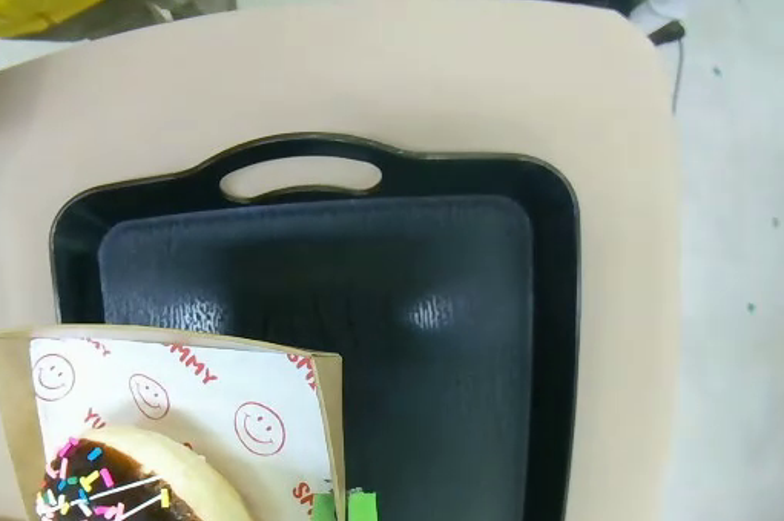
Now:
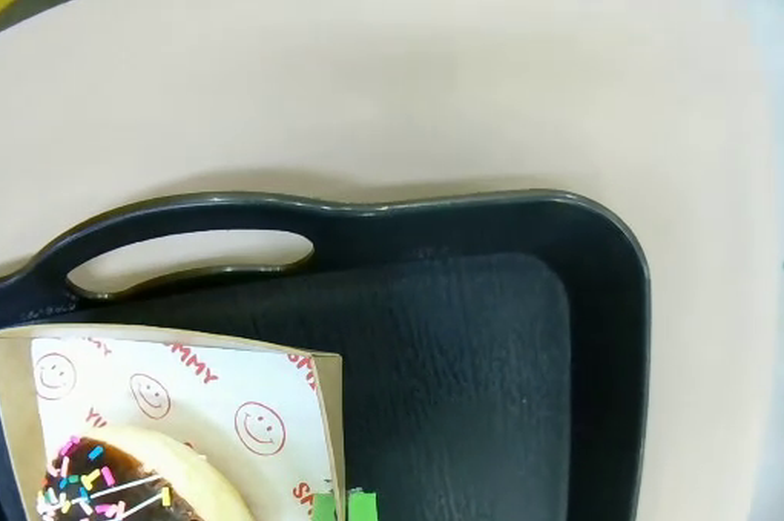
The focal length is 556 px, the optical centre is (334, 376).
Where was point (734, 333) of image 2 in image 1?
[646, 266]
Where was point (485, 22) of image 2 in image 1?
[491, 63]
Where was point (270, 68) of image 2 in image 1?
[363, 76]
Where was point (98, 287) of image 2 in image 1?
[237, 194]
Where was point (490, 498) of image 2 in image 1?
[481, 361]
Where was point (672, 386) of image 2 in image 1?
[604, 297]
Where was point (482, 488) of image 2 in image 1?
[476, 352]
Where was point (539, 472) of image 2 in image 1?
[514, 345]
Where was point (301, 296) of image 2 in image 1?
[370, 212]
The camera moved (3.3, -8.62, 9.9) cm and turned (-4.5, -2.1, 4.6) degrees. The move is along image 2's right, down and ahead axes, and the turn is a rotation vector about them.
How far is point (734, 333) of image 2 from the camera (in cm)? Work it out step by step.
Match in image 1: (646, 266)
Lens distortion: too large to triangulate
Estimated depth ≈ 17.9 cm
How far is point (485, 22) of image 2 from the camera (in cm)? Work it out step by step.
Match in image 1: (491, 63)
Lens distortion: too large to triangulate
Estimated depth ≈ 15.3 cm
